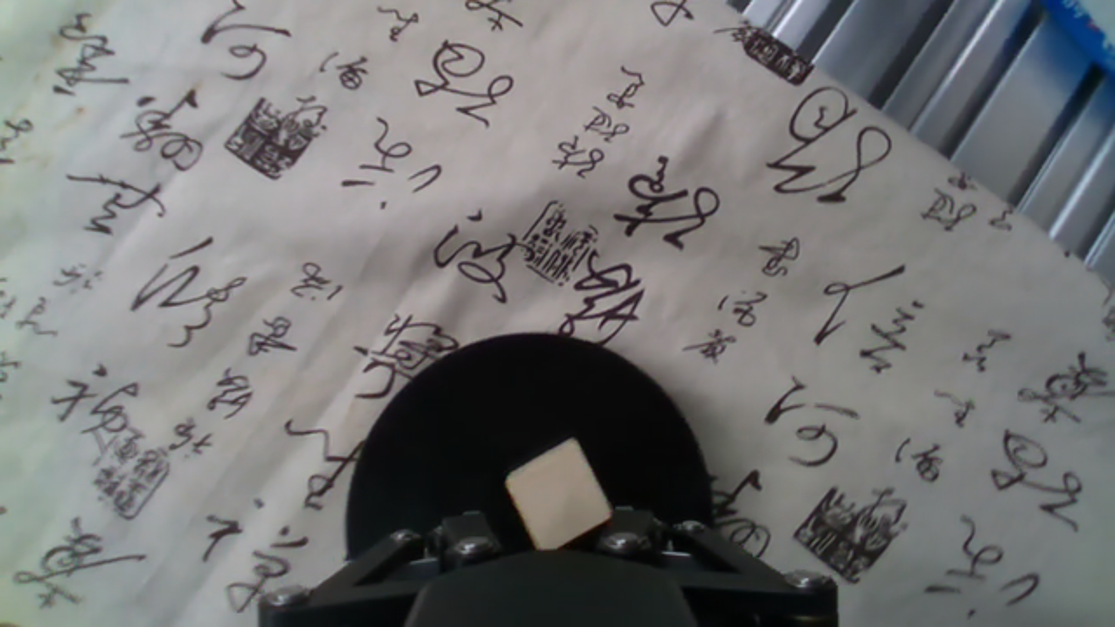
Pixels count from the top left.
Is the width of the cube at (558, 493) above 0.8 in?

yep

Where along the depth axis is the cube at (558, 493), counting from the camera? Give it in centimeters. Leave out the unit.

29.0

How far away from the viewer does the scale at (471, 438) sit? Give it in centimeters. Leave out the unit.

32.0

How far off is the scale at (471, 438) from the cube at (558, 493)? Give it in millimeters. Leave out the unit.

49

